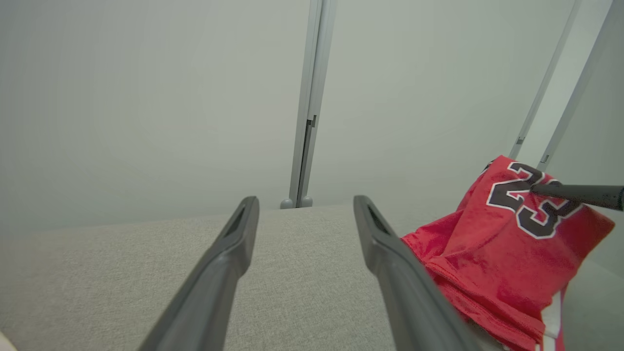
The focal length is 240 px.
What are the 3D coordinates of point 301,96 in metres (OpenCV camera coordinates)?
(-0.026, -0.241, 0.630)

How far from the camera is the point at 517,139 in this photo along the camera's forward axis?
105.2 cm

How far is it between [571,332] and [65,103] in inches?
34.61

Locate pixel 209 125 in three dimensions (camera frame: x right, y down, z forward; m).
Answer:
(-0.244, -0.148, 0.571)

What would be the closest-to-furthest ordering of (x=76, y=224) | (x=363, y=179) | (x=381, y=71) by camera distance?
(x=76, y=224)
(x=381, y=71)
(x=363, y=179)

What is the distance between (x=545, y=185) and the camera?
10.60 inches

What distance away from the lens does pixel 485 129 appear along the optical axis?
0.950 m

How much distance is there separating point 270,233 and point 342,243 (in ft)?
0.358

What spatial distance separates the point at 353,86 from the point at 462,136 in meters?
0.535

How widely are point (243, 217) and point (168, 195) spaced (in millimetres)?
615

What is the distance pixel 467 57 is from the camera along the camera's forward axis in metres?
0.771

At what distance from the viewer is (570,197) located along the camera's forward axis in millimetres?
248

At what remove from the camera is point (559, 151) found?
3.022ft

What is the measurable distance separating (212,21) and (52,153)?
43.3 centimetres

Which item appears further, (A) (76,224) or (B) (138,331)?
(A) (76,224)

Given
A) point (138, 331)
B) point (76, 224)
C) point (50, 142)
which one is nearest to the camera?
point (138, 331)

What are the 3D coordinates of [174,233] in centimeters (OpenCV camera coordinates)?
(-19.5, 6.6, 33.9)

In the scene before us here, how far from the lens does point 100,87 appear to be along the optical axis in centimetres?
46.1

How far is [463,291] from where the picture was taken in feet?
0.824

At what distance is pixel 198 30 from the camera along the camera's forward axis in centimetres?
48.5

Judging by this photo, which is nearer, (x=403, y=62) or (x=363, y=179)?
(x=403, y=62)

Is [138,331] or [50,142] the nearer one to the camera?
[138,331]

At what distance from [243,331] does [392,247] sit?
0.643 feet
